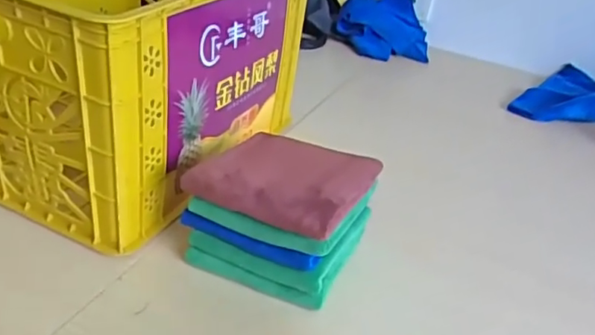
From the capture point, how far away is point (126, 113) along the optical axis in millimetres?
589

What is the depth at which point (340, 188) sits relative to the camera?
0.601 metres

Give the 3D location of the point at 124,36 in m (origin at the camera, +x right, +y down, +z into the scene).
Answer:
(-0.166, -0.125, 0.539)

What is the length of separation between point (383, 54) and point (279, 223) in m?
1.017

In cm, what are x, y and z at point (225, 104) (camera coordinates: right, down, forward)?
(-9.9, -8.6, 77.1)

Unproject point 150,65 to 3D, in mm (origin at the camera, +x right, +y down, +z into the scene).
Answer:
(-156, -108, 598)

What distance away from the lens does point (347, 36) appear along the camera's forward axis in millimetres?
1513

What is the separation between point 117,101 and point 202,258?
21.1cm

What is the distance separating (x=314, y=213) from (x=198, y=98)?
0.237 m

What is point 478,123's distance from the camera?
117.8 cm

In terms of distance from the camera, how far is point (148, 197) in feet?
2.231

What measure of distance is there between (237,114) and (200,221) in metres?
0.232

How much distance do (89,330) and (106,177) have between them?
0.164 meters

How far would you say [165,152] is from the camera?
67.3cm

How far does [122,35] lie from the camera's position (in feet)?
1.762

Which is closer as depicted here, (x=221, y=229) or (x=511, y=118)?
(x=221, y=229)

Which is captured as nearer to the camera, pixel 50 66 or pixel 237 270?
pixel 50 66

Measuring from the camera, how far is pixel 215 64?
0.717 m

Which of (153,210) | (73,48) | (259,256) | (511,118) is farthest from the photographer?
(511,118)

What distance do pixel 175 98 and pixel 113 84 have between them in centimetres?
10.7

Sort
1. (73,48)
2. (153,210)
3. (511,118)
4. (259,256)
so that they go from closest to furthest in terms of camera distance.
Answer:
(73,48) → (259,256) → (153,210) → (511,118)

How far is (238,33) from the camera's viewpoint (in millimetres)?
747

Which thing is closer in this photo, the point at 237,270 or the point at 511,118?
the point at 237,270
